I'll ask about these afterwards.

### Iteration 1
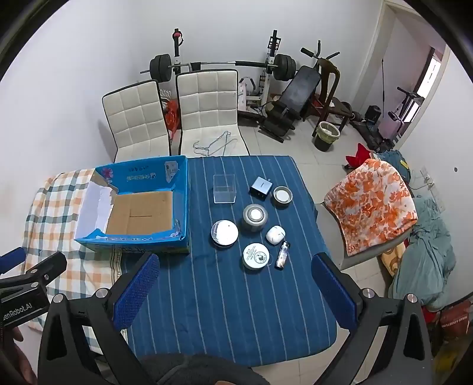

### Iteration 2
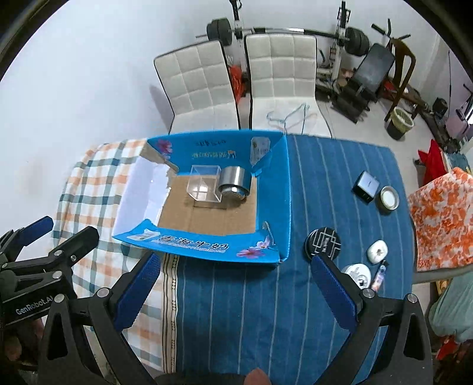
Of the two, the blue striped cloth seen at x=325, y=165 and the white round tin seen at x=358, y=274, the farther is the blue striped cloth.
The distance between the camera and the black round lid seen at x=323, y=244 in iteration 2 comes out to 0.33m.
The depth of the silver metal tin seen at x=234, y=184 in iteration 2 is 0.36m.
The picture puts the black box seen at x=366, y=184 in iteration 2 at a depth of 0.35m.
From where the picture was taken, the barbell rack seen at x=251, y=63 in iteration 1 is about 1.49m away.
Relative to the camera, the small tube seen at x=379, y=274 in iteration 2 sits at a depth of 0.29m.
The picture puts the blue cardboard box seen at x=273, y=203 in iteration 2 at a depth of 0.33m.
